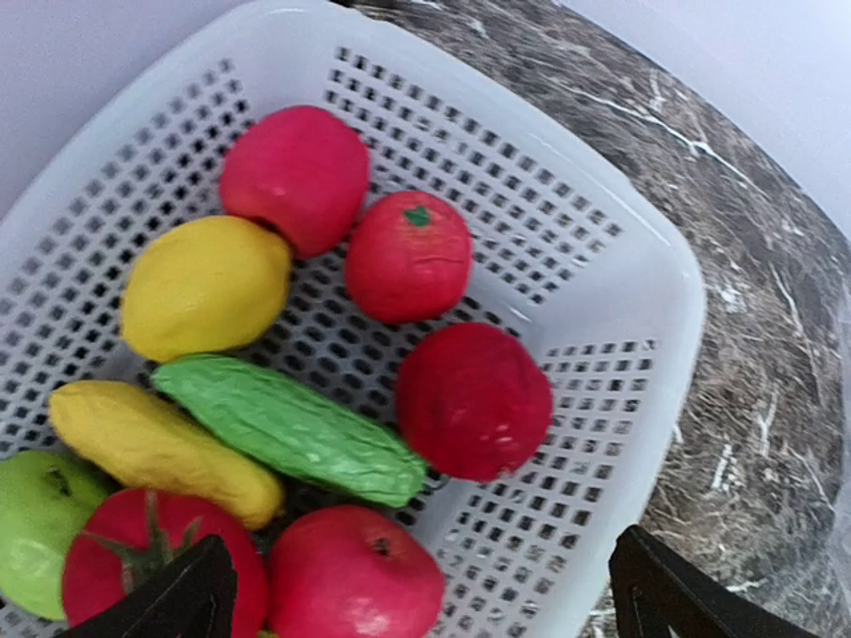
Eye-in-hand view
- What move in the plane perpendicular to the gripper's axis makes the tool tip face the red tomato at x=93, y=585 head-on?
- 106 mm left / 33 mm down
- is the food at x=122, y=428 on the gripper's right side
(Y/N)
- N
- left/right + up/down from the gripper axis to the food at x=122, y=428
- 128 mm left / 23 mm down
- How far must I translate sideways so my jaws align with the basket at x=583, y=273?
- 85 mm right
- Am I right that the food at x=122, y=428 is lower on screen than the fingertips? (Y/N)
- N
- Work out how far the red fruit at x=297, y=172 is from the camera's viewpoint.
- approximately 188 mm
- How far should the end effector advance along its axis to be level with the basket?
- approximately 155 mm
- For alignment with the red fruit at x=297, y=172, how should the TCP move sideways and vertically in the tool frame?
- 54 mm left / 70 mm up
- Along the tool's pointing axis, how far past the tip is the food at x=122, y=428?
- approximately 69 mm
